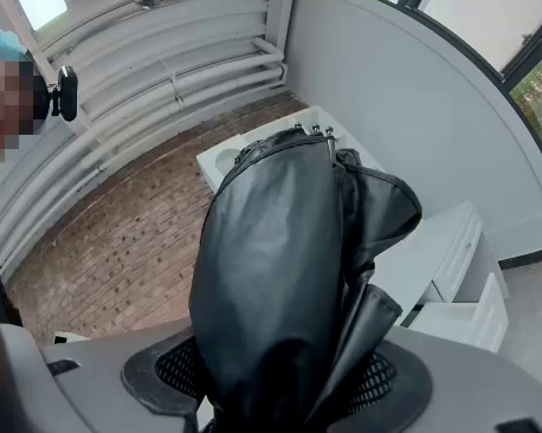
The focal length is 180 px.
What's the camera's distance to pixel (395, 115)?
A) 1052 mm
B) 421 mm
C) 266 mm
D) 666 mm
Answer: A
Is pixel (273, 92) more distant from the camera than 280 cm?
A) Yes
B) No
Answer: B
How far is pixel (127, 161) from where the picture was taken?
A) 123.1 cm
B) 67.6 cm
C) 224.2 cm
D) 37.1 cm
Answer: A
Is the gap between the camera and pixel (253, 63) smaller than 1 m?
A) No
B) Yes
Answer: A
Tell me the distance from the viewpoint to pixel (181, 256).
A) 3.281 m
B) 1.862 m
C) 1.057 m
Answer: C
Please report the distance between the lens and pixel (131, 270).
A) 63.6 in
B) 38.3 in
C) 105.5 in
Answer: B
